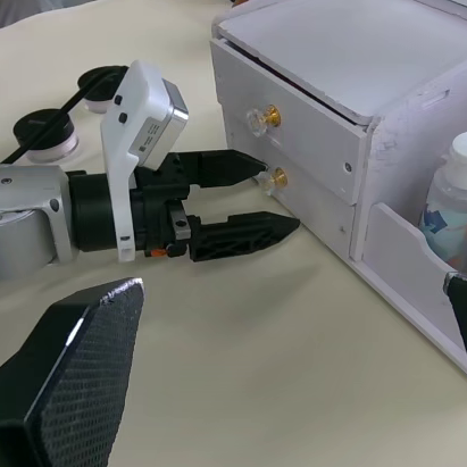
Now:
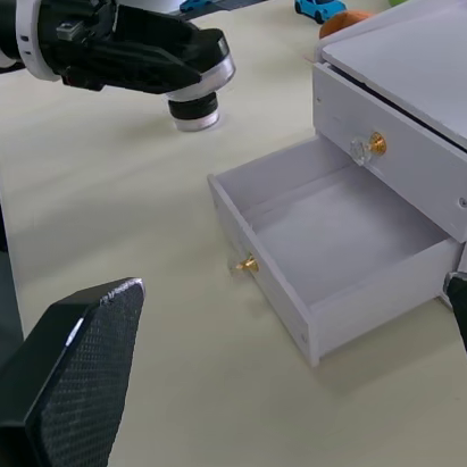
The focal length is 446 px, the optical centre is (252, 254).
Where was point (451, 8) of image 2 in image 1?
out of view
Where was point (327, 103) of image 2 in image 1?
[227, 79]
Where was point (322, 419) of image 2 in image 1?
[232, 380]
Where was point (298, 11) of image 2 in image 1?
out of view
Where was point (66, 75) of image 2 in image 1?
moved
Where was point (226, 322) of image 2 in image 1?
hidden
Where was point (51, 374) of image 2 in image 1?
on the gripper
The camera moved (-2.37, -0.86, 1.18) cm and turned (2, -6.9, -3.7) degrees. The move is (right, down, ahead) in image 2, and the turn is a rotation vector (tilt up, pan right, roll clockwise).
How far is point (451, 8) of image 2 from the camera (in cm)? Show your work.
Match in image 1: out of view, so can't triangulate
Depth: about 32.2 cm
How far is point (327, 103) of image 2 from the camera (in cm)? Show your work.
Match in image 1: (227, 79)
Lens distortion: small
With the camera's turn undone = (227, 79) rotated by (-2, 6.9, 3.7) degrees = (291, 97)
Disparity in x = 291 - 327 = -36 px
Pixels from centre = 291 - 252 = 39 px
Depth = (focal length * move right - pixels from centre * move ahead) / disparity = (446 * (-2.37) - 39 * 1.18) / (-36) = (-1057.02 - 46.02) / (-36) = -1103.04 / (-36) = 30.6 cm
